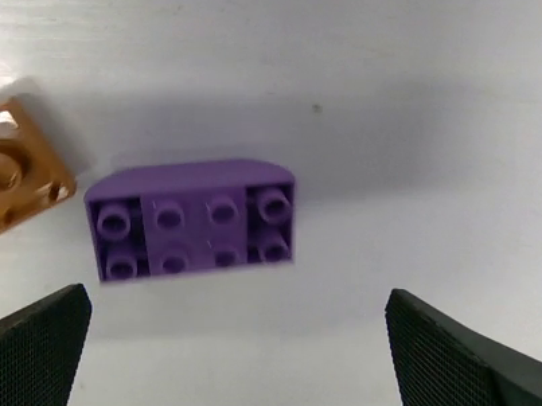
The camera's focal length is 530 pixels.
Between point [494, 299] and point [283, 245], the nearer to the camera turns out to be point [283, 245].
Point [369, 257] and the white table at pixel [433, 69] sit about 7.6 cm from each other.
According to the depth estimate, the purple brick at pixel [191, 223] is 16.2 cm from the camera.
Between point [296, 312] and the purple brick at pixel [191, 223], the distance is 7.8 cm.
